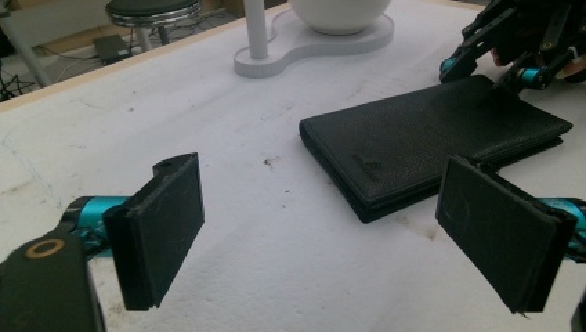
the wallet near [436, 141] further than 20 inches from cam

no

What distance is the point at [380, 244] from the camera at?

6.8 inches

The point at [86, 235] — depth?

2.9 inches

